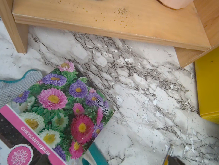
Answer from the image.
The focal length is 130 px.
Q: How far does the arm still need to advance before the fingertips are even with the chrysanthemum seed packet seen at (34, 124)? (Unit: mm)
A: 59 mm.
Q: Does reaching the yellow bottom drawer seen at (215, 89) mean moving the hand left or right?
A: Right.
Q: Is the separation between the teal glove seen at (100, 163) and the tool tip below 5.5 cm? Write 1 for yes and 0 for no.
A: 0
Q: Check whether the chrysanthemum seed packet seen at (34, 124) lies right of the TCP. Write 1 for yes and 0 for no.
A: 0
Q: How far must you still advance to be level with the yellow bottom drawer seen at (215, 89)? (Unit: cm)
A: 17.6 cm.
